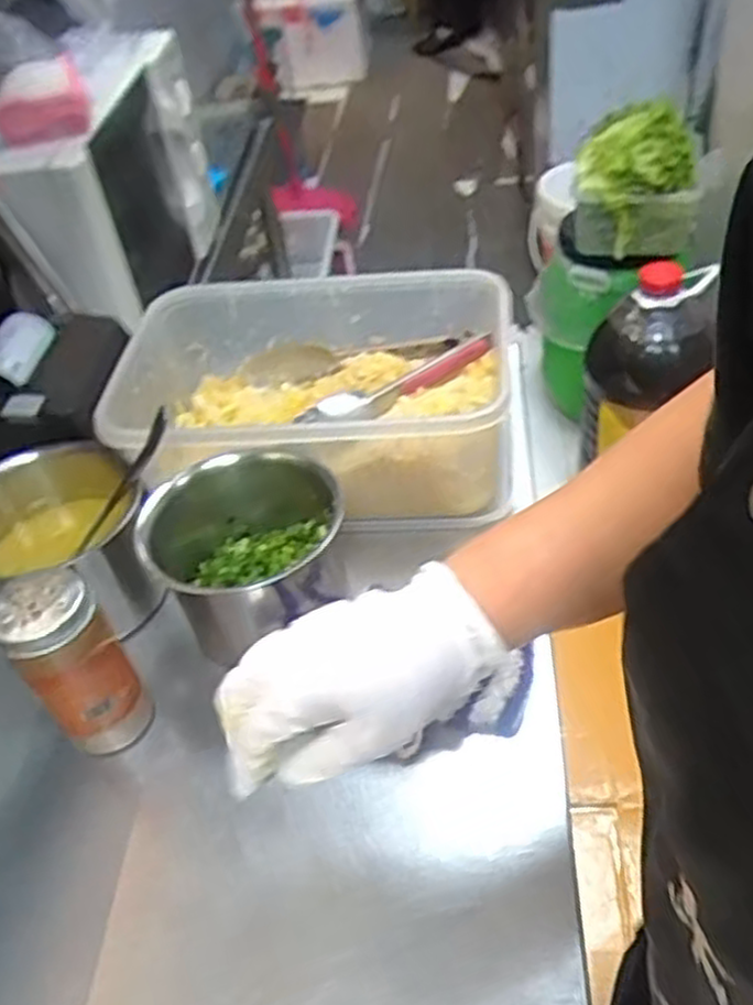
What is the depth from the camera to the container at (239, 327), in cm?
69.1
